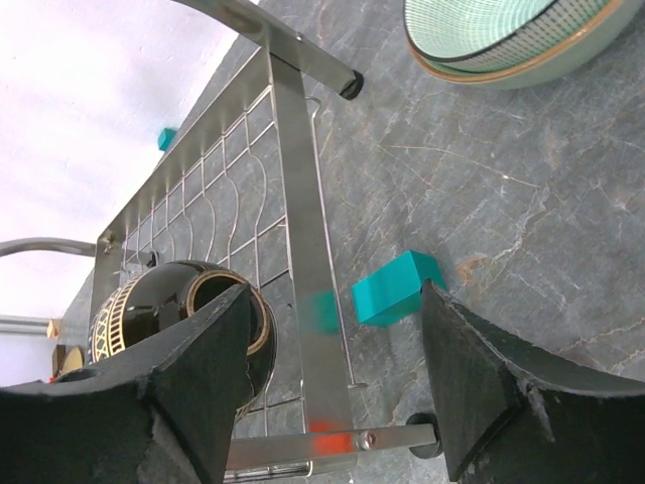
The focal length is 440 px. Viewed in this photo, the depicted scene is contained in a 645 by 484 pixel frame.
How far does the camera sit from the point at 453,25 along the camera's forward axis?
0.223 meters

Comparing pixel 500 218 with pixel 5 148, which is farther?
pixel 5 148

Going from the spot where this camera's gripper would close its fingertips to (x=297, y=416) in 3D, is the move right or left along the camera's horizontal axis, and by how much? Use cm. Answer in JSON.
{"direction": "left", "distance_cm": 2.2}

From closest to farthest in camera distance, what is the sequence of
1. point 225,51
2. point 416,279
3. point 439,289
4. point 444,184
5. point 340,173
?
point 439,289 < point 416,279 < point 444,184 < point 340,173 < point 225,51

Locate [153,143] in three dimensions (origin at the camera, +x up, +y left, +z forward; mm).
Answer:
(151, 259, 678)

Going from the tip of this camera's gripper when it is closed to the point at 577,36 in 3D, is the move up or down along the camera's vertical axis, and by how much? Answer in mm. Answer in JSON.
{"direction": "up", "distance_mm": 95}

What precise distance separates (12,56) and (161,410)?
2.054 ft

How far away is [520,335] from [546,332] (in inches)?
0.51

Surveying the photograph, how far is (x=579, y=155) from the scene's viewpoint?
208 mm

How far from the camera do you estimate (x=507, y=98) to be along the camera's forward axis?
9.61 inches

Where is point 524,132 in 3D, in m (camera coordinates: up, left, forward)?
(0.059, -0.110, 0.232)

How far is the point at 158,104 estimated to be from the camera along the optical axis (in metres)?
0.627

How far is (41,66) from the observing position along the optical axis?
0.551 m

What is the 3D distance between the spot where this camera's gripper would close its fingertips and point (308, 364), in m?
0.070

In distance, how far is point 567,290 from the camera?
19.9 cm

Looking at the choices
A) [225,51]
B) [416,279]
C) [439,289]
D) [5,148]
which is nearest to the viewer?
[439,289]

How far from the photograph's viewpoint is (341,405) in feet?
0.673

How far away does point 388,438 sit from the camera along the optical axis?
0.208m

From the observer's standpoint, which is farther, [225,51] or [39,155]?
[39,155]

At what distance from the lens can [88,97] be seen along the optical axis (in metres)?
0.596

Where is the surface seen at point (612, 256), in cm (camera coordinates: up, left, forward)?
(-0.7, -12.9, 18.8)

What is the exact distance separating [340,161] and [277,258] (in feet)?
0.332

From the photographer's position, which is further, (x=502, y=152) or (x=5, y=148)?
(x=5, y=148)

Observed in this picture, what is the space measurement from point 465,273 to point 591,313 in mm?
67

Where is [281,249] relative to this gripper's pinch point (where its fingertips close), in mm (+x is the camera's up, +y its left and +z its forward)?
(11, 39, 231)

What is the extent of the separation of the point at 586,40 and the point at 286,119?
0.169 meters
